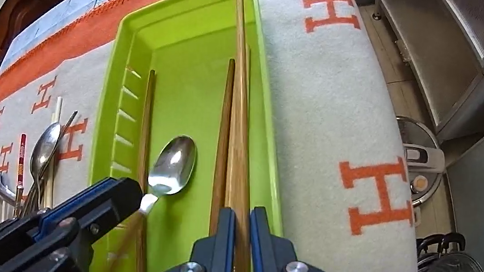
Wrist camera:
The range from the camera to the green tray @ 183,36 is 22.7 cm.
From one end to the other, the metal spoon @ 171,173 is roughly 6.3 cm.
The metal spoon @ 171,173 has a depth from the camera of 17.8 cm.
